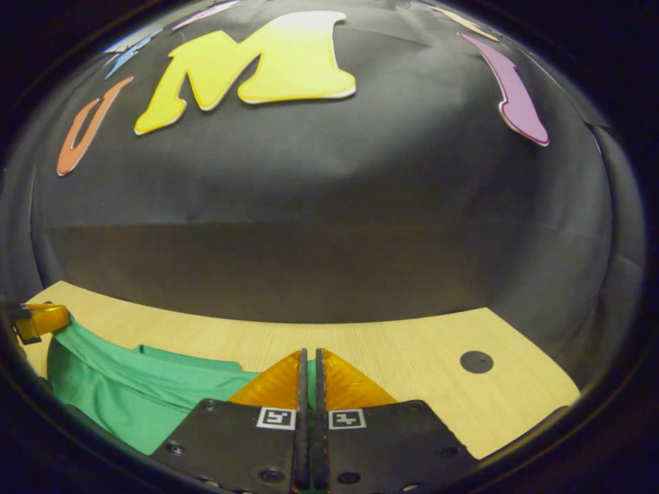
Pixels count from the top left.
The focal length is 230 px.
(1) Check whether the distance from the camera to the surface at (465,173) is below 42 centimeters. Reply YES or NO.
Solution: YES
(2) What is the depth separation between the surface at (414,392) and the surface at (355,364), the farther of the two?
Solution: around 5.4 centimeters
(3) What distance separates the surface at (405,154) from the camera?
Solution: around 21.6 centimeters
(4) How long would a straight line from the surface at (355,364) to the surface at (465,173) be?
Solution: around 30.5 centimeters
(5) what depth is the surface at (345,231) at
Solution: around 24.9 centimeters
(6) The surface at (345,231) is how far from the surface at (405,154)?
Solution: around 12.3 centimeters
